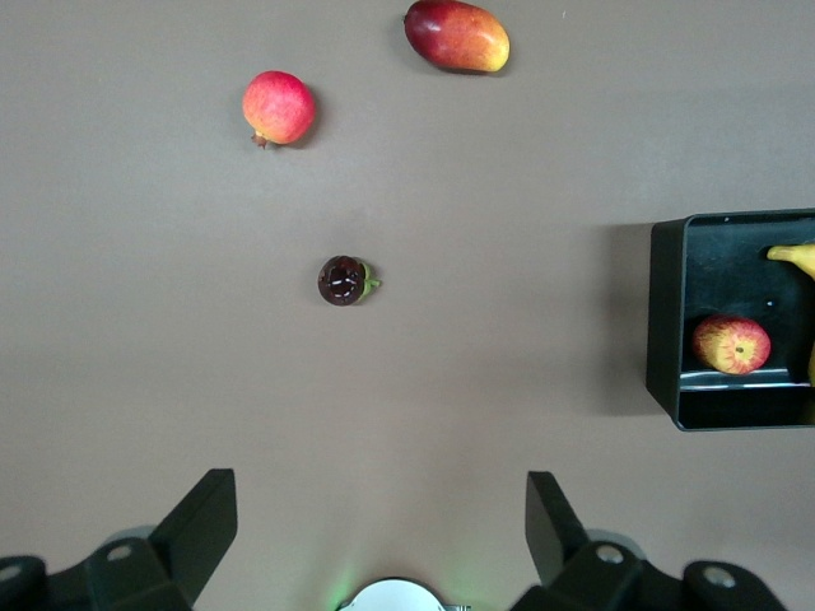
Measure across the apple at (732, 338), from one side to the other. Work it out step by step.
Real size ≈ 6.9 cm
Opposite edges: (732, 315), (732, 373)
Size in pixels = 373 - 315 = 58 px
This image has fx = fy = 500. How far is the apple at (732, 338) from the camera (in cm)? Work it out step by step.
Depth = focal length · real size / size in pixels = 500 · 6.9 / 58 = 59.5 cm
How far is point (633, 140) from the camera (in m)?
0.596
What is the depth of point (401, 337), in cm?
65.4
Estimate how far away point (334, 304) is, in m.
0.608
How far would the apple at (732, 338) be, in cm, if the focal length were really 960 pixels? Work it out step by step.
Depth = focal length · real size / size in pixels = 960 · 6.9 / 58 = 114.2 cm
